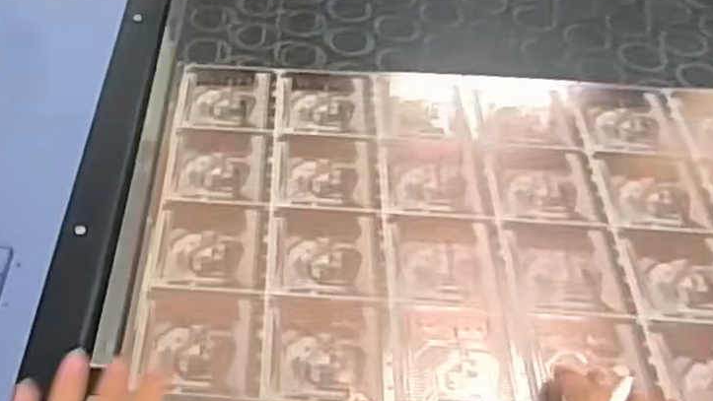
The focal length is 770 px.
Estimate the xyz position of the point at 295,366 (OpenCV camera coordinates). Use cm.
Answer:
(-4.0, 10.7, 48.7)

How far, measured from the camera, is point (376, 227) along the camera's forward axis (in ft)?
1.907

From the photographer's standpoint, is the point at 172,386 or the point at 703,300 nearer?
the point at 172,386

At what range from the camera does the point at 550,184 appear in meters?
0.637

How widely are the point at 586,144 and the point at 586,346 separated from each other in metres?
0.208

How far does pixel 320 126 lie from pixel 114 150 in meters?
0.171

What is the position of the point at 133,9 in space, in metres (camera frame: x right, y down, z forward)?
(-0.219, -0.186, 0.741)

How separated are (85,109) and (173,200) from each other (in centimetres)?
13.7

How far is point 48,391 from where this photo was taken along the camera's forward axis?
38.3cm

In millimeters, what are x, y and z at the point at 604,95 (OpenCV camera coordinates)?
(208, -88, 722)

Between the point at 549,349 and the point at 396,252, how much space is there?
122 millimetres

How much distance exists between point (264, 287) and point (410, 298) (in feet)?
0.331

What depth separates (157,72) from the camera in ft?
2.218

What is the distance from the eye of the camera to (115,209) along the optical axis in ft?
1.831

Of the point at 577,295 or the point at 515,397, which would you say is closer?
the point at 515,397

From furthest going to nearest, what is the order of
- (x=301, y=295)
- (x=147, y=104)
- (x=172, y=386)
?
(x=147, y=104) → (x=301, y=295) → (x=172, y=386)

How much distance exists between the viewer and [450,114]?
26.64 inches

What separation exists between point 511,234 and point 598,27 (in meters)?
0.301

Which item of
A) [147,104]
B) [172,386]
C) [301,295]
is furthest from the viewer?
[147,104]

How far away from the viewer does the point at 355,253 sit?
1.836ft

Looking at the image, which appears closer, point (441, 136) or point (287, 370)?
point (287, 370)

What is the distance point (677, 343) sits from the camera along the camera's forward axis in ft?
1.770

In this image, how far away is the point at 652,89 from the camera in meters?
0.736
